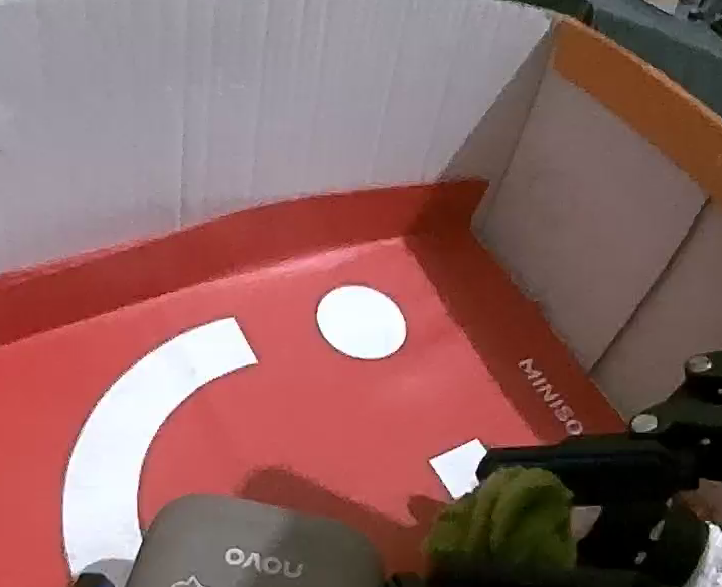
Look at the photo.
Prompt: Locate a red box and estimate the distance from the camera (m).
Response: (x=650, y=104), 0.19m

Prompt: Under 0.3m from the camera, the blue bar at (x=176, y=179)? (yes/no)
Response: I'd need a view that shows the blue bar, and this one doesn't.

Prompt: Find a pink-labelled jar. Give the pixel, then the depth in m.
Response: I can't spot any pink-labelled jar.

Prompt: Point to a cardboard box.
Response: (x=65, y=134)

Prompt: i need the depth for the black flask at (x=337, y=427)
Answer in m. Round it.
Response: I can't answer that: there isn't a black flask in the photo.

